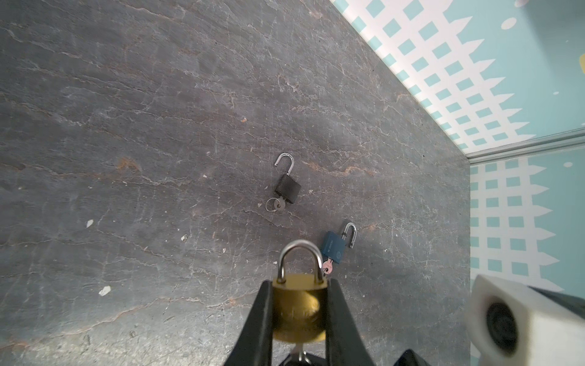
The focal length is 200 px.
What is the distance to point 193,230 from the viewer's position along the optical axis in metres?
0.232

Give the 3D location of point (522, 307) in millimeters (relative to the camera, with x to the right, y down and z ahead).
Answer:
(91, 49, 82)

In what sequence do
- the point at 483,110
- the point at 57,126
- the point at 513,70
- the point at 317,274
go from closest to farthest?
the point at 317,274 < the point at 57,126 < the point at 513,70 < the point at 483,110

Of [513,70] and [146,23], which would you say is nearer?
[146,23]

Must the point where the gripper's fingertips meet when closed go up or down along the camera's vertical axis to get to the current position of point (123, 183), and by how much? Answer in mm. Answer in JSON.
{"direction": "up", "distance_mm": 44}

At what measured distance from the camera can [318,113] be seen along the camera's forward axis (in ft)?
1.190

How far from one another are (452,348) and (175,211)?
2.107 ft

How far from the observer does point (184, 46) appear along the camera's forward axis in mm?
259

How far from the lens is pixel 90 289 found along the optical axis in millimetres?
183

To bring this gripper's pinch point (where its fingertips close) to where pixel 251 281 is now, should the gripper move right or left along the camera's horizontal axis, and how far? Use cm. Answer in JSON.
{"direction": "left", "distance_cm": 5.6}

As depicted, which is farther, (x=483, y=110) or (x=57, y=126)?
(x=483, y=110)

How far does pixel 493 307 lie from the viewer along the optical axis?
0.317ft

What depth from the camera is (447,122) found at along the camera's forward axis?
651 mm

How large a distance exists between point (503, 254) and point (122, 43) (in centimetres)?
91.4

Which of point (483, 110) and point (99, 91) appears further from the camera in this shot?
point (483, 110)

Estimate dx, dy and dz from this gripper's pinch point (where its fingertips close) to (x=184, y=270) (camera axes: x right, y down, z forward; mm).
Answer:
(-121, 44, 128)

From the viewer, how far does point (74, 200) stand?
18.6cm

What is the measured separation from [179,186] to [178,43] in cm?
16.9

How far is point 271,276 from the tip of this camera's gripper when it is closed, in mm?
195

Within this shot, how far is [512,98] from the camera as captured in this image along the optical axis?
530mm

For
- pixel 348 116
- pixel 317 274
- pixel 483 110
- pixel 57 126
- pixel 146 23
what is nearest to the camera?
pixel 317 274

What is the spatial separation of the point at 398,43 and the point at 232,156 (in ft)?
1.618

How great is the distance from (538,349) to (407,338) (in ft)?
1.341

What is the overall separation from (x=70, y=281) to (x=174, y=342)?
0.107 m

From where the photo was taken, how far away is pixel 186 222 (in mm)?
229

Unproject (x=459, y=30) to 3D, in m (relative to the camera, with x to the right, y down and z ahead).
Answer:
(0.354, -0.297, 0.442)

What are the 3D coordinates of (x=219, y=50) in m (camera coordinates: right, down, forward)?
(-0.107, -0.163, 0.282)
